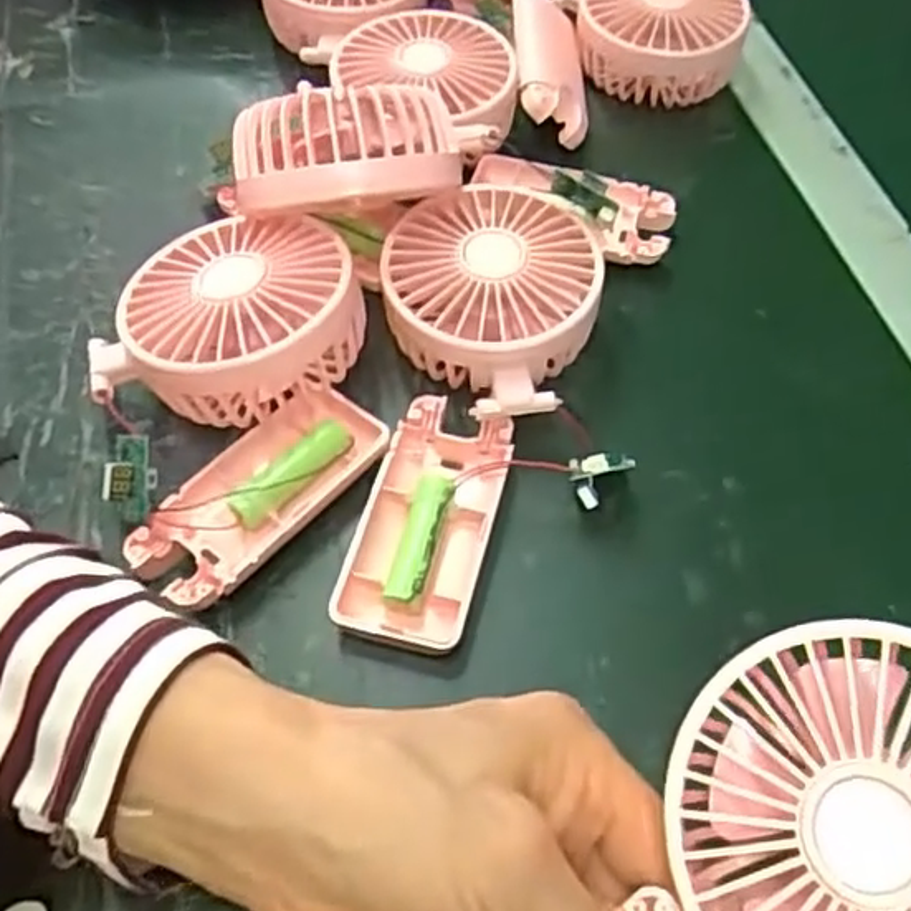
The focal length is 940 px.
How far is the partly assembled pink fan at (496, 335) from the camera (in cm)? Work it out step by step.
Opposite edges: (514, 186), (400, 646)
True size ≈ 18.4 cm
Size in pixels = √((514 − 400)² + (646 − 186)²) = 474 px
Depth = focal length × true size ÷ size in pixels = 940 × 18.4 ÷ 474 = 36.5 cm
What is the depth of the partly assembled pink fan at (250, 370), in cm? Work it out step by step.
Opposite edges: (213, 220), (211, 606)
True size ≈ 14.4 cm
Size in pixels = √((213 − 211)² + (606 − 220)²) = 386 px
Depth = focal length × true size ÷ size in pixels = 940 × 14.4 ÷ 386 = 35.1 cm
